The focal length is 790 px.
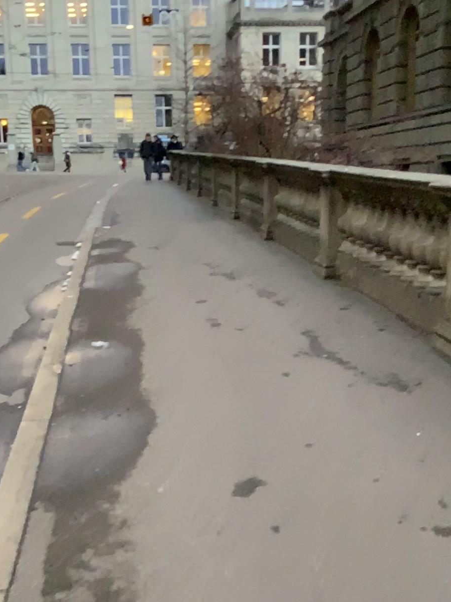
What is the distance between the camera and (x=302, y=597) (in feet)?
8.10

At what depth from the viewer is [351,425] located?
3893mm

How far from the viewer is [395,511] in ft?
9.89

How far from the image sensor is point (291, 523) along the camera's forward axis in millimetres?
2956

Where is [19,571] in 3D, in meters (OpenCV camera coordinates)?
(-0.71, 0.94, 2.69)

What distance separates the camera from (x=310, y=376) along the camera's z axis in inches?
182

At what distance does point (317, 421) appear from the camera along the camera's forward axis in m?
3.96

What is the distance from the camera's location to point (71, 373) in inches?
195

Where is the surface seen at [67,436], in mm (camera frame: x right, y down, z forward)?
(-787, 678, 3903)

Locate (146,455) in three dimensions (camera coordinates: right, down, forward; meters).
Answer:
(-0.37, 0.72, 3.65)

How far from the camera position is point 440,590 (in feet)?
8.15

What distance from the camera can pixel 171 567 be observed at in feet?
8.74
